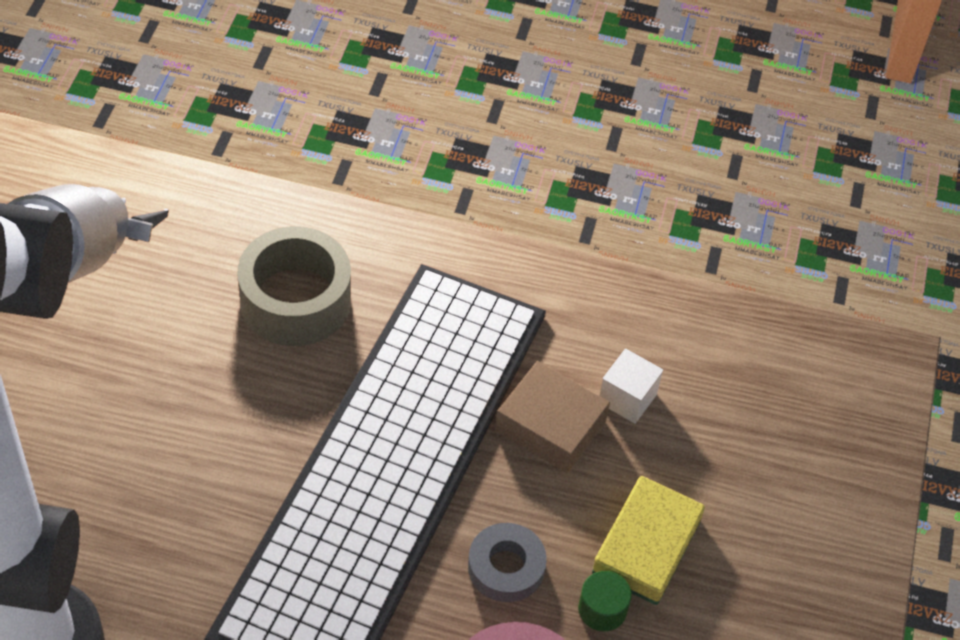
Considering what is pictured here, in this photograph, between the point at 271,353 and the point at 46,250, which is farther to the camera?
the point at 271,353

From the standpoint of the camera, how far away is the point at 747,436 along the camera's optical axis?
1579 millimetres

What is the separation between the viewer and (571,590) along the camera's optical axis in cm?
147.7

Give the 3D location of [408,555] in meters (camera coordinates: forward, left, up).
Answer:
(1.472, 0.061, -0.201)

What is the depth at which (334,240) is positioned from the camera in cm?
162.4

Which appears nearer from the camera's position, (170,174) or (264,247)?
(264,247)

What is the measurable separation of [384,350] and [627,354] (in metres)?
0.223

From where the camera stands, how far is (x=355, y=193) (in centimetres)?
261.3

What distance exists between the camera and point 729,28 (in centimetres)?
286.8

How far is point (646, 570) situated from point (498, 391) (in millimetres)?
223

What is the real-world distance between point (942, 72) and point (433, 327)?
152.3 centimetres

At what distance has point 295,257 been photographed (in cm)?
164.7

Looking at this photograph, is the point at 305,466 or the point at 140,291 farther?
the point at 140,291

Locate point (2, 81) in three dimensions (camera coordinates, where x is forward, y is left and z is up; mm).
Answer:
(2706, 748, 374)

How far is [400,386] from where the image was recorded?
1.572 meters

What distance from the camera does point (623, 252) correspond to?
257.5 cm

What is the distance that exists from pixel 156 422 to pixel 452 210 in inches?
43.76
